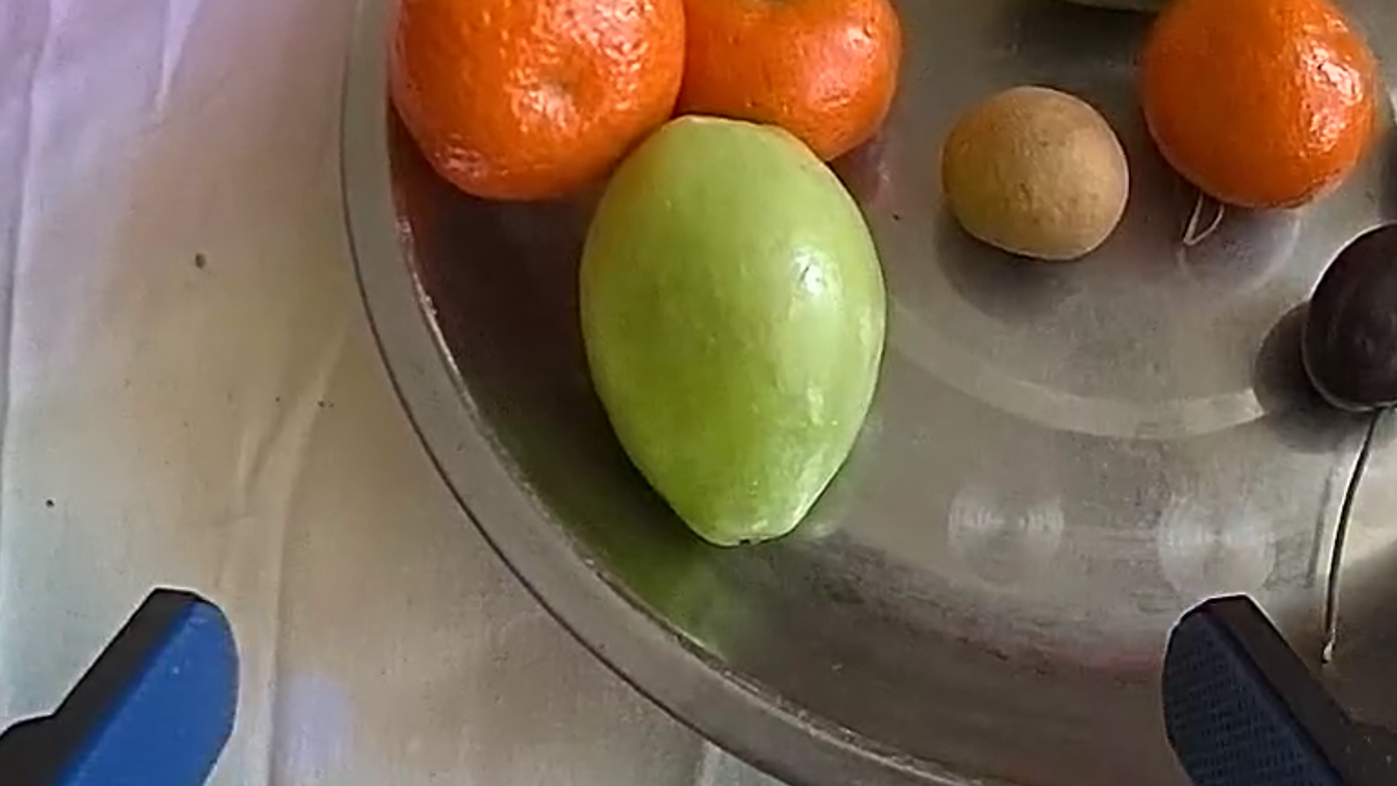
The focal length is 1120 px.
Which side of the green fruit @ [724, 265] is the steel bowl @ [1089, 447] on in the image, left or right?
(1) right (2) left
1
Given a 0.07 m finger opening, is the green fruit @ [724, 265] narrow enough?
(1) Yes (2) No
1
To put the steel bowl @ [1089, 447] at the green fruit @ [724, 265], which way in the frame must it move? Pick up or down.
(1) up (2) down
1
